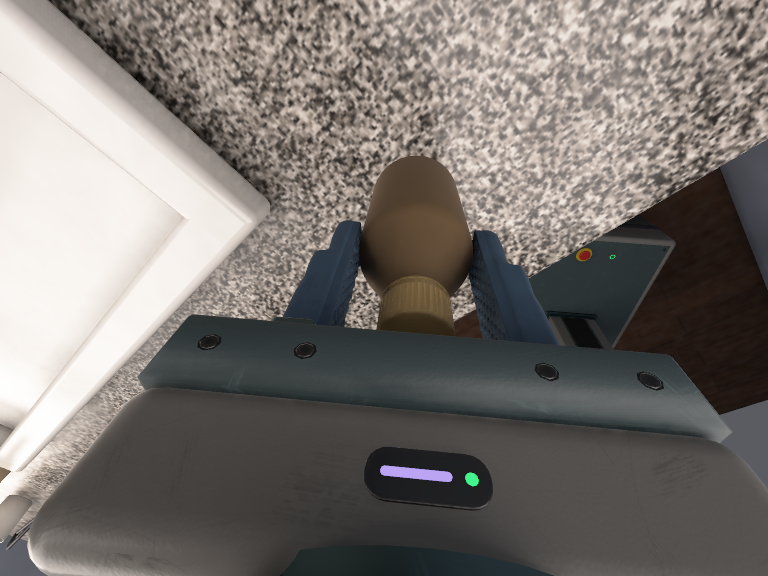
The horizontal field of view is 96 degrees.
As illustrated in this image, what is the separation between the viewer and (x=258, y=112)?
345mm

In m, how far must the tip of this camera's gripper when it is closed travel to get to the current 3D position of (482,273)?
0.041

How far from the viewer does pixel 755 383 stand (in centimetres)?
173.2

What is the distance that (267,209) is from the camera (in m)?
0.376

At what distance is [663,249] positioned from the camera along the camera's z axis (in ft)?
3.539

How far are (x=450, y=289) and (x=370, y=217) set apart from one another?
4.9 centimetres

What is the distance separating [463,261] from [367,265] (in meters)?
0.040

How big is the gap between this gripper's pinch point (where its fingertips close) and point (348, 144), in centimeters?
23.9

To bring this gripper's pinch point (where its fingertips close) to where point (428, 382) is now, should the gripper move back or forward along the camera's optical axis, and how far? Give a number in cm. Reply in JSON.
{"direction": "back", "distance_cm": 9.5}

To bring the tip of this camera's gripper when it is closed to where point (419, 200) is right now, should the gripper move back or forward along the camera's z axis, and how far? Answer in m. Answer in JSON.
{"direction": "back", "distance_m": 0.020}

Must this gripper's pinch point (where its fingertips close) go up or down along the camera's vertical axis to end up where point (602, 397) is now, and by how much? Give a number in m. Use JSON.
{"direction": "down", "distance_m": 0.042}

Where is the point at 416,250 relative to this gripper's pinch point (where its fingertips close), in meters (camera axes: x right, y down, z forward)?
(-0.003, 0.006, -0.033)

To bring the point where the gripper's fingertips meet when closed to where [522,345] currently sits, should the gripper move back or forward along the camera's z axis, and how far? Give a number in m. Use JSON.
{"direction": "back", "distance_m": 0.085}

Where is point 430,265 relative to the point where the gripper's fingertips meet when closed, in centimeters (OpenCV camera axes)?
(0.2, 1.2, -3.5)

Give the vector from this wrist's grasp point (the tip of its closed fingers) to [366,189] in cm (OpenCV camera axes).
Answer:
(-3.4, -8.9, 22.1)

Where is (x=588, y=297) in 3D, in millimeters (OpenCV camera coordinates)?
(716, 33, 1201)

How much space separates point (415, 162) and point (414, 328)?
0.373 ft

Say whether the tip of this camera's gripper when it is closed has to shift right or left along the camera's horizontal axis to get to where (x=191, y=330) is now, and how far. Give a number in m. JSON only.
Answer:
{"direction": "left", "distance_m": 0.058}

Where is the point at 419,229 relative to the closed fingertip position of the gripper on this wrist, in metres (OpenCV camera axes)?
(-0.001, -0.002, -0.029)

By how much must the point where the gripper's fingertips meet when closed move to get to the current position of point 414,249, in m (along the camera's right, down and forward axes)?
(-0.003, 0.006, -0.033)
